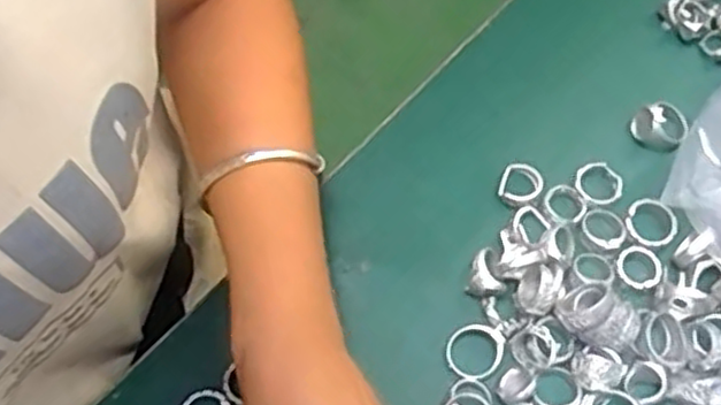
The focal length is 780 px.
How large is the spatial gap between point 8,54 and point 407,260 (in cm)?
23.1

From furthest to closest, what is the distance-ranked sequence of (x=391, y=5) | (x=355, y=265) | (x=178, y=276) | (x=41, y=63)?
(x=391, y=5), (x=178, y=276), (x=355, y=265), (x=41, y=63)

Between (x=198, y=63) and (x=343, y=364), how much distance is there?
0.497 feet

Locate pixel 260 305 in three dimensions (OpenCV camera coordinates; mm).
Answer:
(-41, 42, 317)

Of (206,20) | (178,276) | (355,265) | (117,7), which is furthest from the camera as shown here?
(178,276)

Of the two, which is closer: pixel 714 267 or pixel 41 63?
pixel 41 63

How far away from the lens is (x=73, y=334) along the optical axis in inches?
11.65

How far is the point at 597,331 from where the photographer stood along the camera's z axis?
36.4 cm

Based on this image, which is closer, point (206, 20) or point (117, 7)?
point (117, 7)

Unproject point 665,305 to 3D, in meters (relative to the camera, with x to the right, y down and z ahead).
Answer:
(0.150, 0.051, 0.379)

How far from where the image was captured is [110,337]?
13.56 inches

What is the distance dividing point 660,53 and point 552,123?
0.283 ft

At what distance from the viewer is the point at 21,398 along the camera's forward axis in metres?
0.291

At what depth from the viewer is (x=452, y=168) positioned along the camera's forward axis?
0.416 meters

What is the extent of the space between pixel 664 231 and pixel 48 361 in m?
0.301

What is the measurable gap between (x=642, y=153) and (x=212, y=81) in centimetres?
23.3

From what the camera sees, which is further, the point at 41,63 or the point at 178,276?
the point at 178,276

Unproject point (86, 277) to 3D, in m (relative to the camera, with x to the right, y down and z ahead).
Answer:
(-0.094, 0.026, 0.268)

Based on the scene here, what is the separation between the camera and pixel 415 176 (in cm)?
41.4

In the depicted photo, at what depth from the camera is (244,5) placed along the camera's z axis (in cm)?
36.6

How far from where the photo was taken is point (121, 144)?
253 millimetres

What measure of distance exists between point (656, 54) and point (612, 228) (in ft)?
0.390

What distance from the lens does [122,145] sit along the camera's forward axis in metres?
0.254
